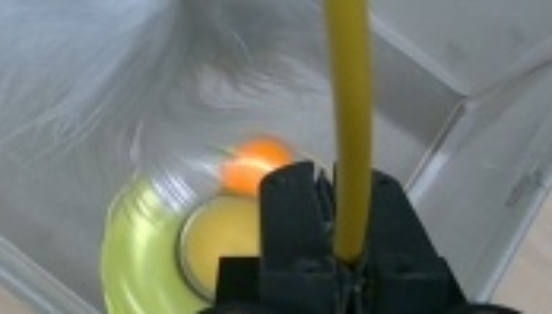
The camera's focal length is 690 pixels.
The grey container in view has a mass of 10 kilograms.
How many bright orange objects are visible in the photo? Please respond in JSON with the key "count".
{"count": 1}
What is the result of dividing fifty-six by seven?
The result is eight.
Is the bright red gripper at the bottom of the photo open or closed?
The gripper at the bottom of the photo is black, not bright red.
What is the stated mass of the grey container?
The stated mass of the grey container is 10 kilograms.
Which object lies further away from the lens, pixel 471,11 or pixel 344,229?
pixel 471,11
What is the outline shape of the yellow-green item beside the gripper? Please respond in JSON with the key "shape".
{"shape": "round"}
